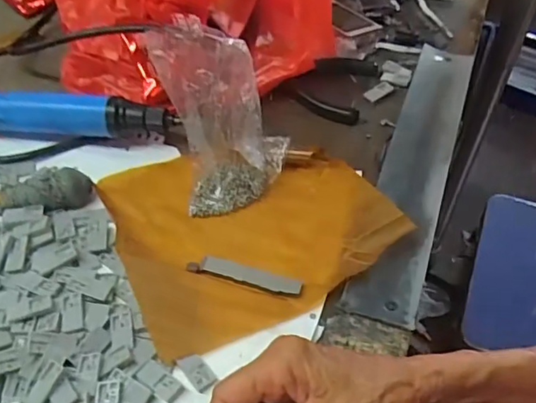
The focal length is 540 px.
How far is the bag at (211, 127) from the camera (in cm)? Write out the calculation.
Endpoints: (190, 18), (241, 208)
Physical span ≈ 15.0 cm
Span in pixels = √((241 - 190)² + (208 - 18)²) = 197 px
Depth = focal length · physical span / span in pixels = 540 · 15.0 / 197 = 41.1 cm
